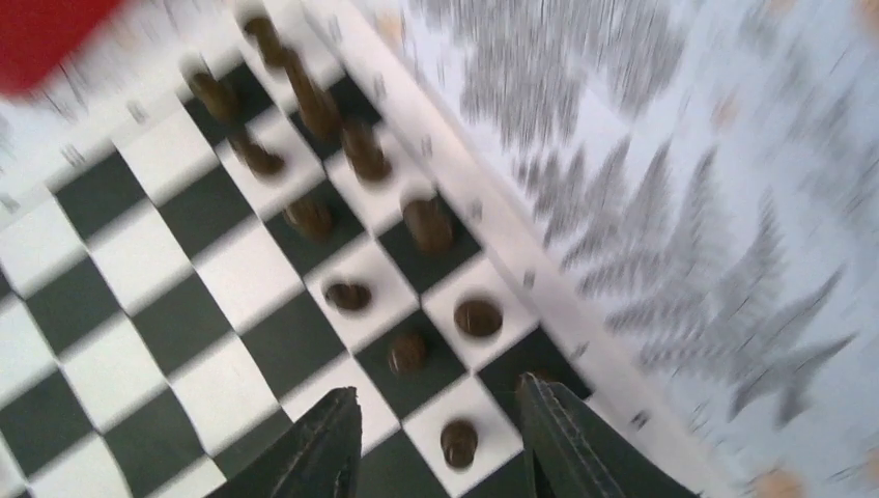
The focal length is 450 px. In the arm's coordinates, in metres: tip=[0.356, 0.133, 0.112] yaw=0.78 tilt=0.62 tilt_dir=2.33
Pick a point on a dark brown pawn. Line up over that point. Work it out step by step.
Dark brown pawn: at (459, 440)
Going straight down, the gripper lands at: (451, 372)
Error right in the image ≈ 0.003 m
Error up in the image ≈ -0.027 m
Image right, in the arm's axes = (cos(yaw), sin(yaw)) = (cos(0.78), sin(0.78)) = (0.711, 0.703)
Image up, in the arm's axes = (-sin(yaw), cos(yaw)) = (-0.703, 0.711)
Move = error right × image right + error up × image up = 0.003 × (0.711, 0.703) + (-0.027) × (-0.703, 0.711) = (0.021, -0.017) m
Target = tip + move = (0.356, 0.133) + (0.021, -0.017) = (0.377, 0.116) m
Distance to move = √(0.021² + (-0.017)²) = 0.027 m
Lined up before the move (within 0.02 m)? 0.027 ≥ 0.02, so no
